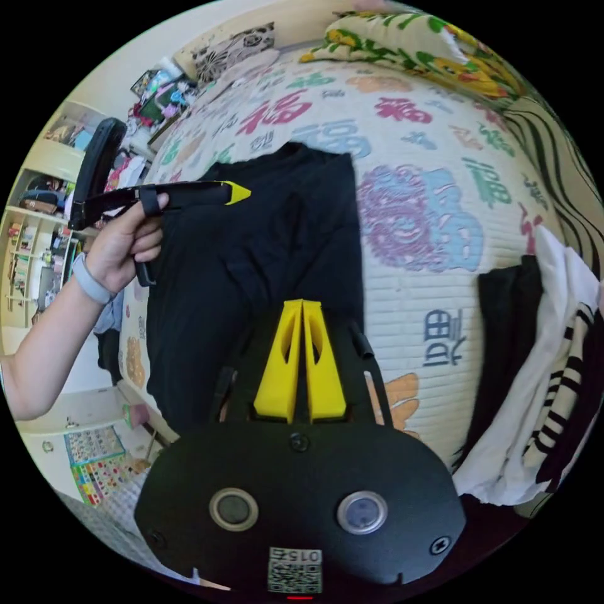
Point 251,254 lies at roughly 8.6 inches from the camera.
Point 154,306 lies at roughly 11.4 inches from the camera.
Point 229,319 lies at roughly 8.8 inches from the camera.
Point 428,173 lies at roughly 6.0 inches from the camera.
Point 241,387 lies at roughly 2.5 inches from the camera.
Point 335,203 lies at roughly 7.2 inches from the camera.
